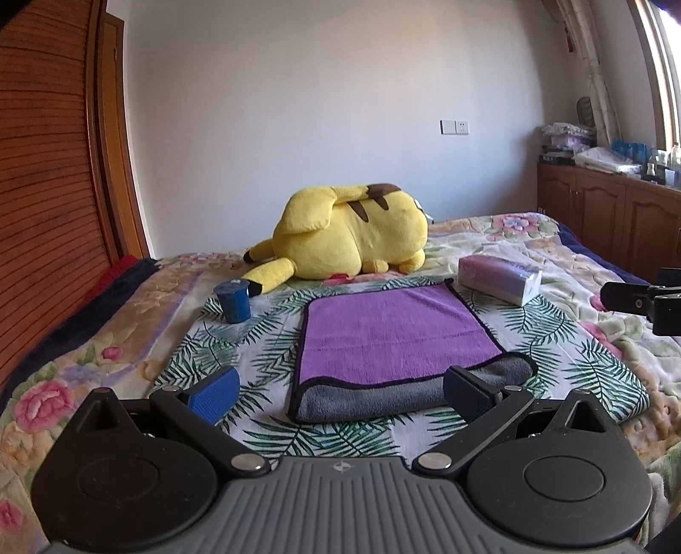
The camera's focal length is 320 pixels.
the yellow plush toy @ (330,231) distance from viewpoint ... 68 centimetres
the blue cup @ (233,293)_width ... 5 centimetres
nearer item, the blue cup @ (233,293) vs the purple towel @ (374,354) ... the purple towel
